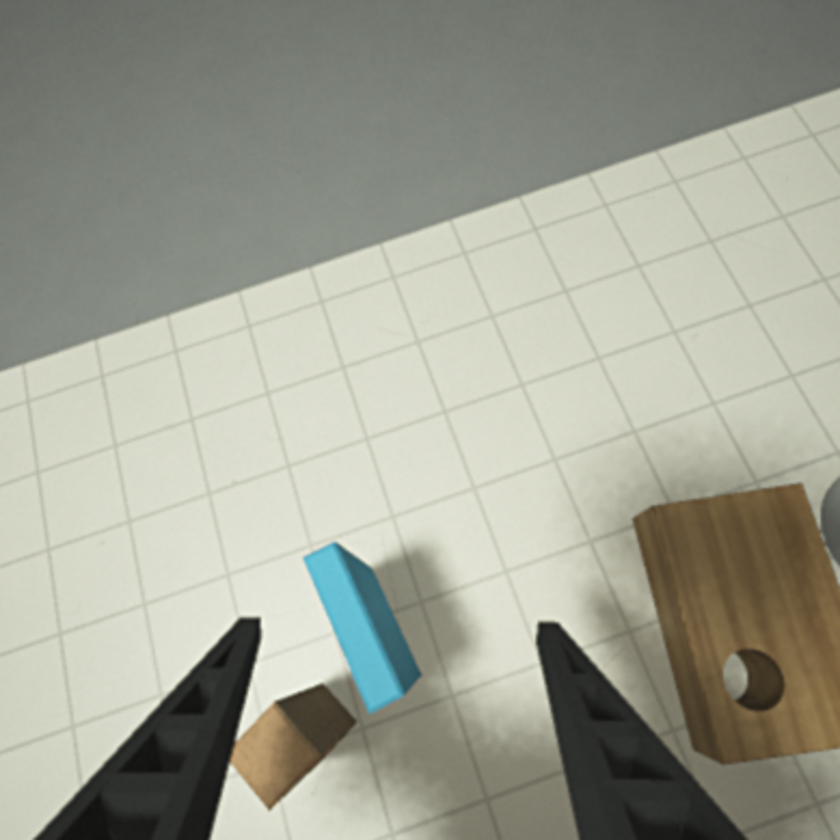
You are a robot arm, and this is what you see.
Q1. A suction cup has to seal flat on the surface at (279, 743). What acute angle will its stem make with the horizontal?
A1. 90°.

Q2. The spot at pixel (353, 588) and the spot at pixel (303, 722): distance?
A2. 0.035 m.

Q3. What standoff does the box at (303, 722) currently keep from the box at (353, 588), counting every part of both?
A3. 0.014 m.

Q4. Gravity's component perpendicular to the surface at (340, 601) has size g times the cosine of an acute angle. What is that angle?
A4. 1°.

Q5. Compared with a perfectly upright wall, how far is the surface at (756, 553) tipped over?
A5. 90°.

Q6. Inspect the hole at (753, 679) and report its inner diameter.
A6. 0.014 m.

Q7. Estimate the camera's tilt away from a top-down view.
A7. 19°.

